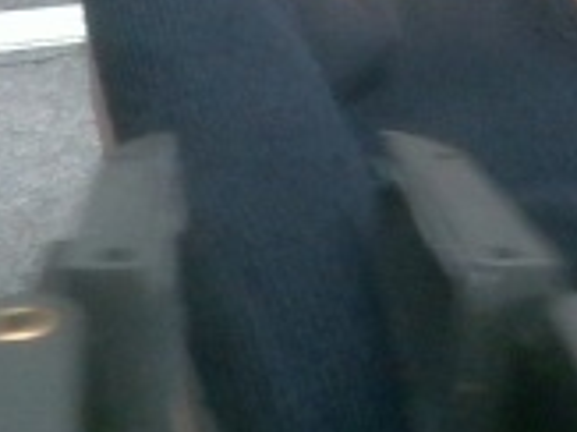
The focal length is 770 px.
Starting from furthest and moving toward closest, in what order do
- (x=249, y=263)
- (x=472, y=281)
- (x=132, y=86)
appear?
(x=132, y=86) → (x=249, y=263) → (x=472, y=281)

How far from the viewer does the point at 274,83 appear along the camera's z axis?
129mm

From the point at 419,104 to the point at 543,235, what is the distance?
2.43 inches

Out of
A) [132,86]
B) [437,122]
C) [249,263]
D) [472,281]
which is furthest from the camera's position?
[437,122]

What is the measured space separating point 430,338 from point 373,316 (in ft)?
0.047

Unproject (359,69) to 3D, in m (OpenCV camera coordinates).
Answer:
(0.022, -0.048, 0.250)

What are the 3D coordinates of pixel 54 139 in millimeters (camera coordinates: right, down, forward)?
(-345, -112, 1098)

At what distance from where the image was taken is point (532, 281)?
0.080 meters

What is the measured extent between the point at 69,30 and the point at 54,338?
4.079 ft

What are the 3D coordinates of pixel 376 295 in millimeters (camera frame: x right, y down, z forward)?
(11, 10, 103)

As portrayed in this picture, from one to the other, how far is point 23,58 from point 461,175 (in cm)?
120.3

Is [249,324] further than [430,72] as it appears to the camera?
No

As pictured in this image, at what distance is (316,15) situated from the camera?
0.242 meters

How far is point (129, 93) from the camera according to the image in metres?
0.128

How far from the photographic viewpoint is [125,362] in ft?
0.254

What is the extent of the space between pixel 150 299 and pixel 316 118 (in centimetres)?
5.9

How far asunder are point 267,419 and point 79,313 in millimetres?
29

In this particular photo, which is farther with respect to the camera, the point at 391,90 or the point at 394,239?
the point at 391,90

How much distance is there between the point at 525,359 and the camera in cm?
7.9

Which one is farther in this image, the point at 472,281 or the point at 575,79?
the point at 575,79

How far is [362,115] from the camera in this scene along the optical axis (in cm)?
25.0

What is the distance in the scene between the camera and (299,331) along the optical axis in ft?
0.318

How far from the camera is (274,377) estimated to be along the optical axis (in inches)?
3.71
